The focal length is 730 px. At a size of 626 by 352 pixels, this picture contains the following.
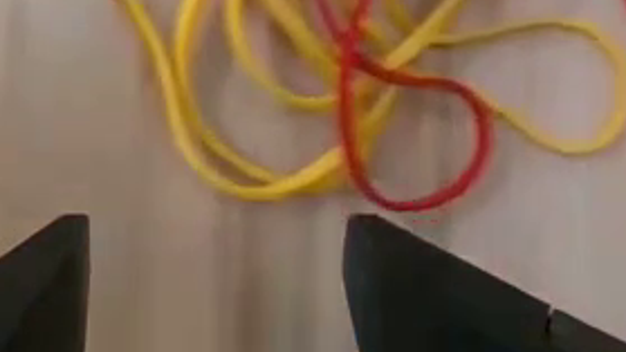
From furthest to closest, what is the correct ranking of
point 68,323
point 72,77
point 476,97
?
1. point 476,97
2. point 72,77
3. point 68,323

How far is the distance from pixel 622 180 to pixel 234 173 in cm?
9.0

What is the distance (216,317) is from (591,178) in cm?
9.0

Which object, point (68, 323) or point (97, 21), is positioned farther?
point (97, 21)

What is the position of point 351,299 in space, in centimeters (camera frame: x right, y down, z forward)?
(0.5, 1.7, 10.8)

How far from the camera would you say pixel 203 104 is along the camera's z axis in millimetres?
138

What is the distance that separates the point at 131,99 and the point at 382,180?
53mm

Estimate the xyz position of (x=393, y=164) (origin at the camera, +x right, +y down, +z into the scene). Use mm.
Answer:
(16, -3, 154)

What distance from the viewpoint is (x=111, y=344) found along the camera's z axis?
0.423 ft

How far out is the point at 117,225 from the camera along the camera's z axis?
130 mm

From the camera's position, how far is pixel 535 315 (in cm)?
8.0

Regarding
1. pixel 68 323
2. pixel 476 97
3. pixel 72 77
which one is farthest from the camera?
pixel 476 97

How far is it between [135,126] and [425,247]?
0.06 m

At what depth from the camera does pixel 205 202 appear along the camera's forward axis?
0.14 m

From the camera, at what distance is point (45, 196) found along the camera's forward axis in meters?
0.12

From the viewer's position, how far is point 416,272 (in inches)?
3.49

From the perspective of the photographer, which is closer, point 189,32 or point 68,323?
point 68,323

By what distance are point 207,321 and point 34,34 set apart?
62 mm

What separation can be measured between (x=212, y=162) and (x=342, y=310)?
0.04 m

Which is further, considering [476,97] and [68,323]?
[476,97]

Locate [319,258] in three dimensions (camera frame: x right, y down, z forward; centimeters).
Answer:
(0.1, 1.6, 14.6)

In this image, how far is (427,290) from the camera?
85 mm

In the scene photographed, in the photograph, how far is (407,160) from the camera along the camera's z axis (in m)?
0.15
